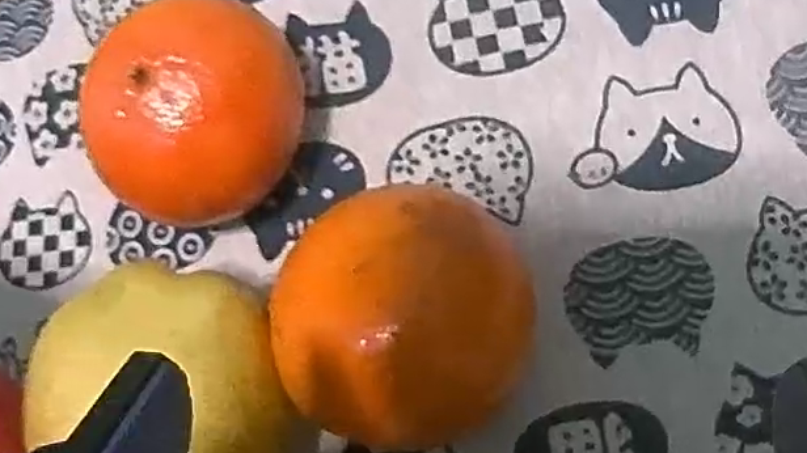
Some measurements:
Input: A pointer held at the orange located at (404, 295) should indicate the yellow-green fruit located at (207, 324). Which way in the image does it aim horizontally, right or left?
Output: left
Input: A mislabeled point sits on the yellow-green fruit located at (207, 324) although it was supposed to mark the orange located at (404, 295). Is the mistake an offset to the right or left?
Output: left
